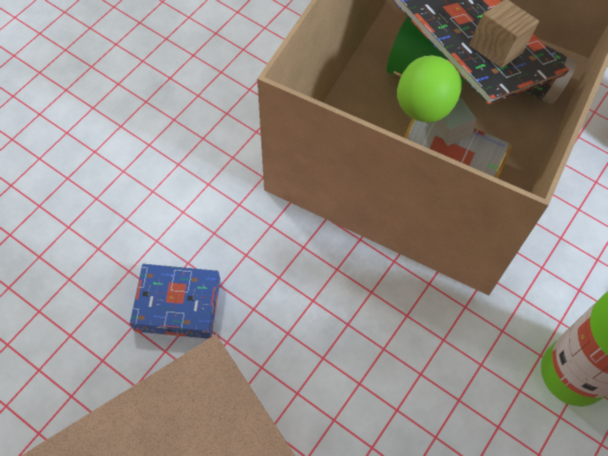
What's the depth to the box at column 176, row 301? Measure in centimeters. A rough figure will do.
approx. 81 cm
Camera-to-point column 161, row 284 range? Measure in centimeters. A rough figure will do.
approx. 82 cm
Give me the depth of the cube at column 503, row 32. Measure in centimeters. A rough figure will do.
approx. 78 cm
